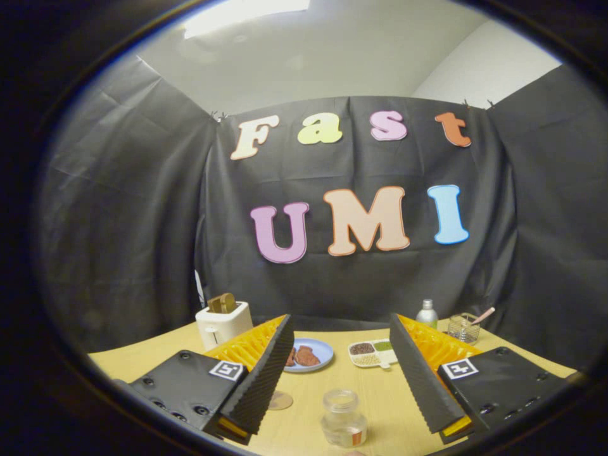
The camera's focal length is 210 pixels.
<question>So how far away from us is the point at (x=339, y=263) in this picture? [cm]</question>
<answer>87.3 cm</answer>
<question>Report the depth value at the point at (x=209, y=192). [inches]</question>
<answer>42.2 in</answer>
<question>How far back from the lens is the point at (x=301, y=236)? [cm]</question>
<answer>93.6 cm</answer>
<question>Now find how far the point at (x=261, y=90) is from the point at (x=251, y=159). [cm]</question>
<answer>105.9 cm</answer>
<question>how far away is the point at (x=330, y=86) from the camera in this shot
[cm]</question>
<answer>145.3 cm</answer>
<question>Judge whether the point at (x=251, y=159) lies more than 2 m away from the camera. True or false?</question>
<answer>false</answer>
